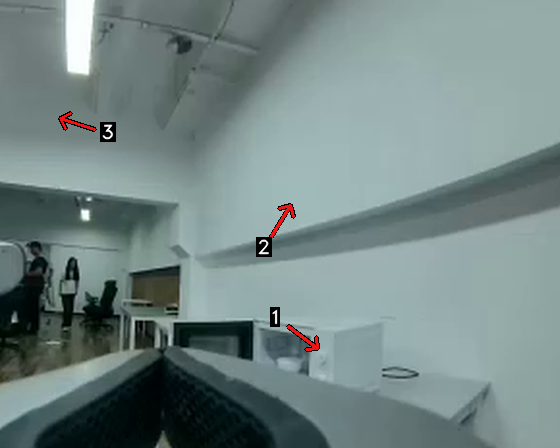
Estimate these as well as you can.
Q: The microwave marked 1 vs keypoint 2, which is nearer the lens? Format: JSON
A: {"answer": "microwave marked 1"}
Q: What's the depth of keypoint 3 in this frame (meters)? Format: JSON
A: {"answer_m": 2.37}
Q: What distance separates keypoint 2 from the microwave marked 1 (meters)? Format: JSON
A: {"answer_m": 1.01}
